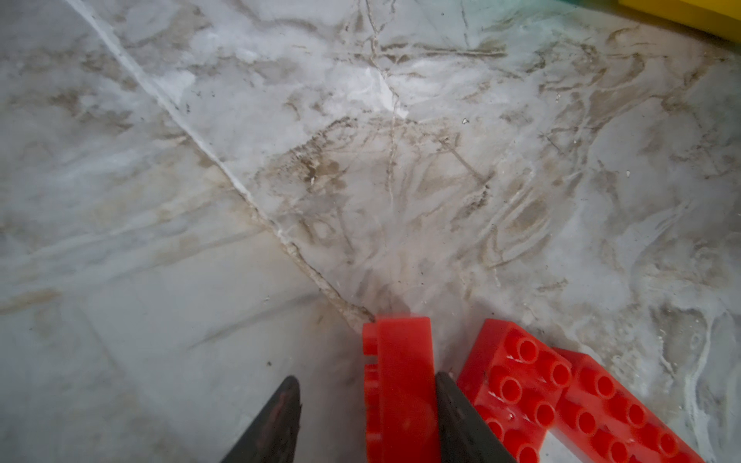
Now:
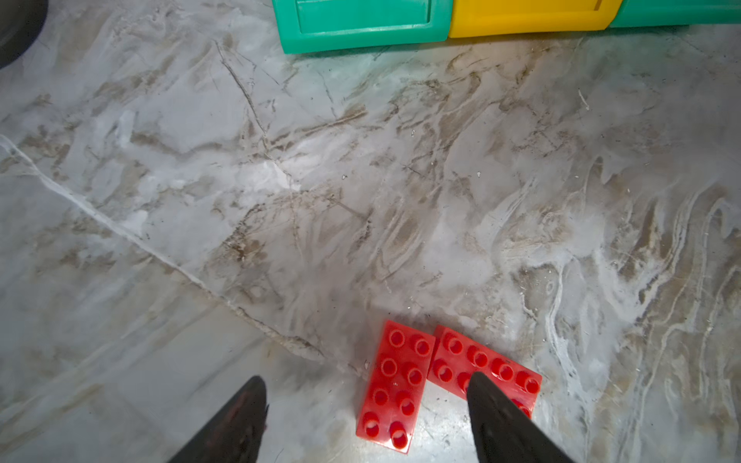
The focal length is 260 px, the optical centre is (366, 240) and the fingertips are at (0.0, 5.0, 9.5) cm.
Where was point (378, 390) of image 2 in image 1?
[491, 419]
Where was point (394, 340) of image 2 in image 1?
[522, 352]
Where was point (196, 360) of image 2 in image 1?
[213, 298]
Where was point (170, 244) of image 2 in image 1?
[215, 129]
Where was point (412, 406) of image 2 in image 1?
[534, 456]
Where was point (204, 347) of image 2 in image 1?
[229, 284]
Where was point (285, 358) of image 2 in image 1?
[341, 332]
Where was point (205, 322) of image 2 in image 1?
[240, 249]
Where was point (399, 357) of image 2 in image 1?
[523, 378]
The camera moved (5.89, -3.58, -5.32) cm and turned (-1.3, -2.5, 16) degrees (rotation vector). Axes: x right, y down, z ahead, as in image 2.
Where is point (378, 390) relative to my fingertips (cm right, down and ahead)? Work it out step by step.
In image 1: (491, 419)
Lens distortion: small
With the camera's turn undone = (491, 419) rotated by (1.3, 2.5, -16) degrees = (548, 372)
Parallax in x = 548 − 378 = 170 px
Pixels from centre = 548 − 366 = 182 px
Depth = (focal length × move right − pixels from centre × move ahead) / parallax = (260 × 5.89 − 182 × (-5.32)) / 170 = (1531.4 − (-968.24)) / 170 = 2499.64 / 170 = 14.7 cm
Right of the camera ≈ 0.7 cm
Down from the camera ≈ 7.9 cm
From the fingertips = (right, down, depth) − fingertips = (0.7, 7.9, 14.7) − (0.0, 5.0, 9.5) = (0.7, 2.9, 5.2) cm
Is that point where the fingertips would close? no
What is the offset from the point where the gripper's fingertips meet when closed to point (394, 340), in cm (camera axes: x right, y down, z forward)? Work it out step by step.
In image 1: (522, 352)
Lens distortion: small
With the camera's turn undone = (522, 352) rotated by (1.3, 2.5, -16) degrees = (561, 299)
Parallax in x = 561 − 394 = 167 px
Pixels from centre = 561 − 366 = 195 px
Depth = (focal length × move right − pixels from centre × move ahead) / parallax = (260 × 5.89 − 195 × (-5.32)) / 167 = (1531.4 − (-1037.4)) / 167 = 2568.8 / 167 = 15.4 cm
Right of the camera ≈ 1.7 cm
Down from the camera ≈ 5.5 cm
From the fingertips = (right, down, depth) − fingertips = (1.7, 5.5, 15.4) − (0.0, 5.0, 9.5) = (1.7, 0.5, 5.9) cm
Is that point where the fingertips would close? no
